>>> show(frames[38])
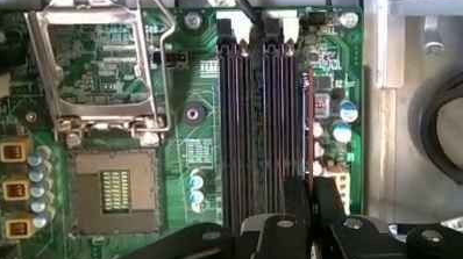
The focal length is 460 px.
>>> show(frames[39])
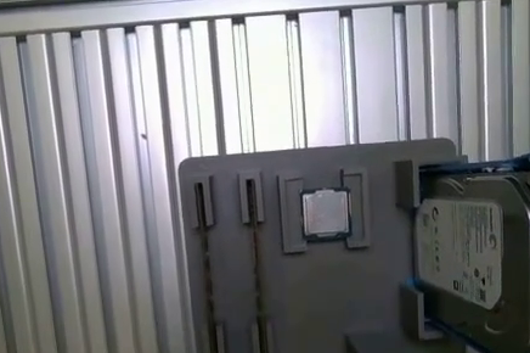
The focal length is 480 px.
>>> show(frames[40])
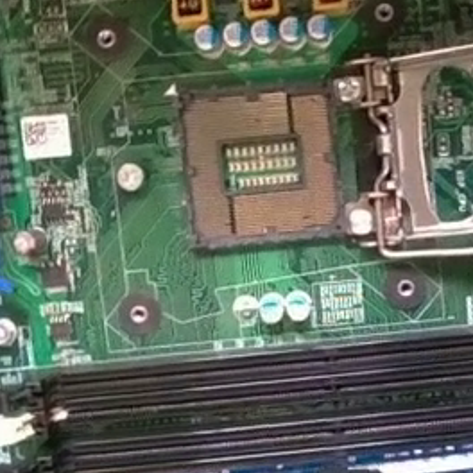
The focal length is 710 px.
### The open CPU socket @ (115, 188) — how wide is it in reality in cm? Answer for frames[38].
4.0 cm

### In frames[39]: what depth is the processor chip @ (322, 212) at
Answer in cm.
34.7 cm

